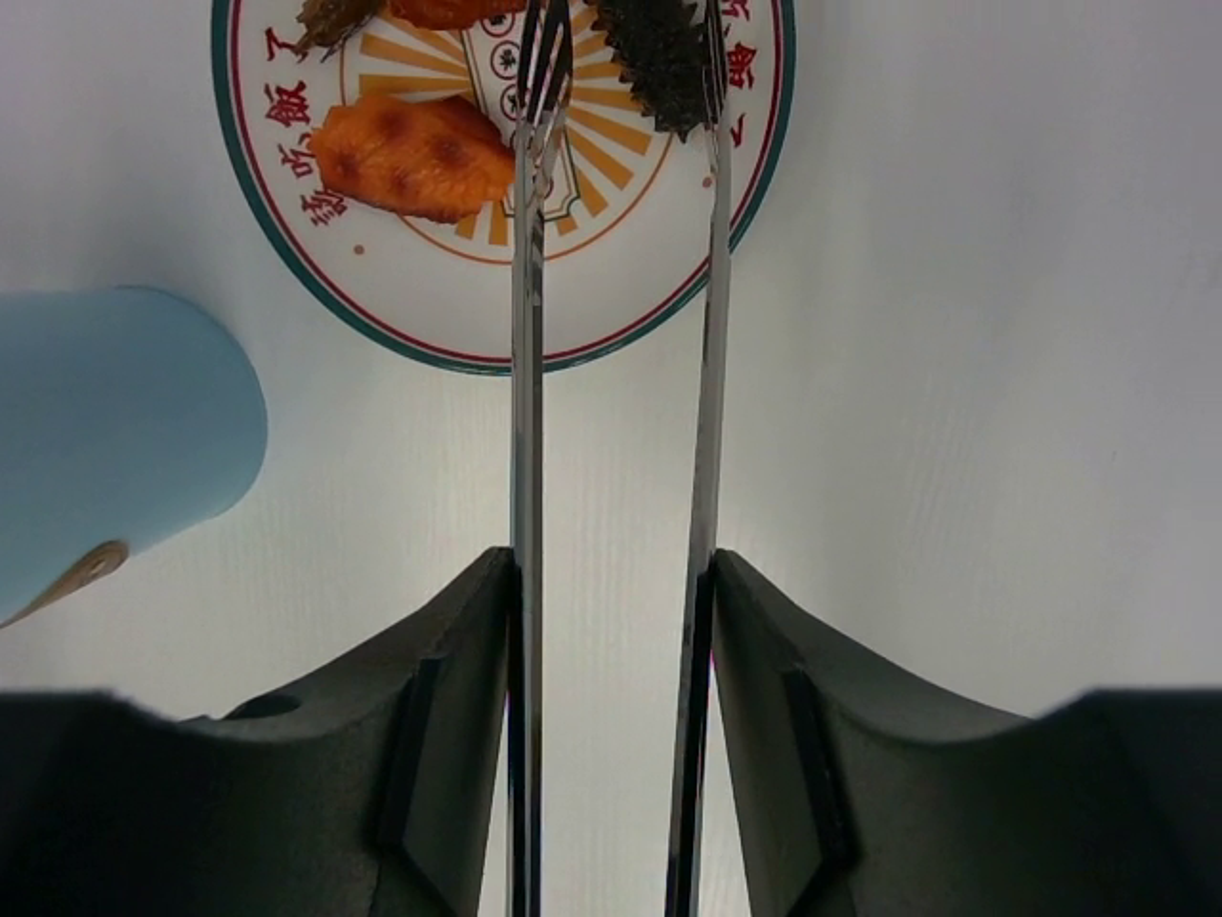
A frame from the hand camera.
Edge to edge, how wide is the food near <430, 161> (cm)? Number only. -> 3.6
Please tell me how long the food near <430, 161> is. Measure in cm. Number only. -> 7.3
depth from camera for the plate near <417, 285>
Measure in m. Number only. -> 0.279
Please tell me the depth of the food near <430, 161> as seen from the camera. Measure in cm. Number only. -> 25.5
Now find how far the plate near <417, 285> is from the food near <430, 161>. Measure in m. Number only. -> 0.045
